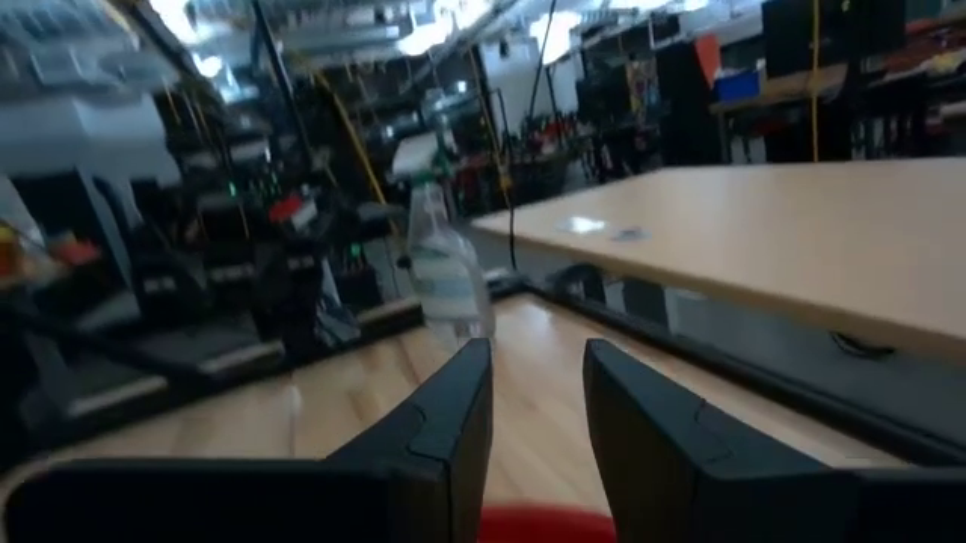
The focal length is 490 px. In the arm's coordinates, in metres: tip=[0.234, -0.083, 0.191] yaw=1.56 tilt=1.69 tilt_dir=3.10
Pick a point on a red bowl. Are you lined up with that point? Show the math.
Red bowl: pixel (501, 521)
Where the gripper would land if it went straight down: below the image
Gap right in the image ~ -0.025 m
Gap up in the image ~ 0.060 m
Image right, in the arm's axes = (cos(yaw), sin(yaw)) = (cos(1.56), sin(1.56)) = (0.011, 1.000)
Image up, in the arm's axes = (-sin(yaw), cos(yaw)) = (-1.000, 0.011)
Move = gap right * image right + gap up * image up = -0.025 * (0.011, 1.000) + 0.060 * (-1.000, 0.011) = (-0.060, -0.024) m
New position = tip + move = (0.234, -0.083) + (-0.060, -0.024) = (0.174, -0.107) m
Length of the move = sqrt((-0.060)**2 + (-0.024)**2) = 0.065 m
Lined up (within 0.02 m)? 0.065 >= 0.02, so no
